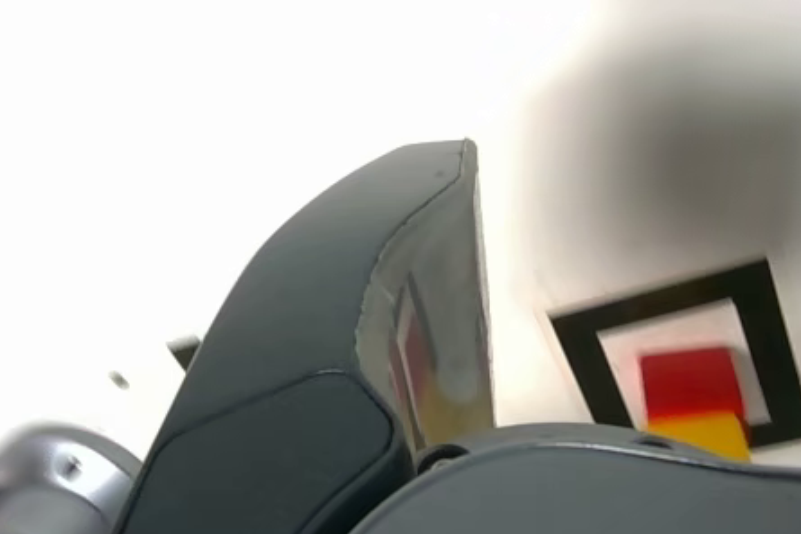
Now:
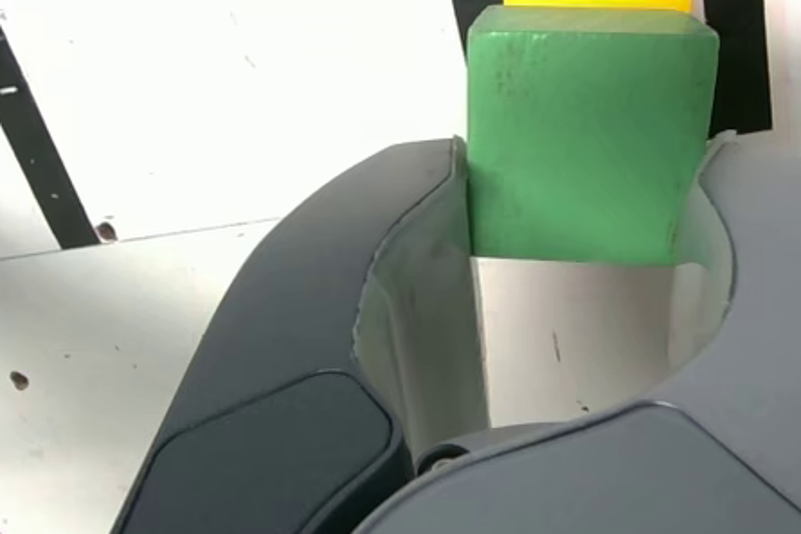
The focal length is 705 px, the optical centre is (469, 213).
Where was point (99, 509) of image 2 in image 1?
out of view
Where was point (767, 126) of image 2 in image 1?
out of view
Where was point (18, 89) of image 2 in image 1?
hidden
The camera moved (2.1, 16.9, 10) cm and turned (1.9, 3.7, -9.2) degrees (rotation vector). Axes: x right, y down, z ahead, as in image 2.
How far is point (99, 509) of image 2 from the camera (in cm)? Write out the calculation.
In image 1: out of view, so can't triangulate
Depth ≈ 36.0 cm
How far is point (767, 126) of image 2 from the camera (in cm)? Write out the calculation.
In image 1: out of view, so can't triangulate
Depth ≈ 23.6 cm
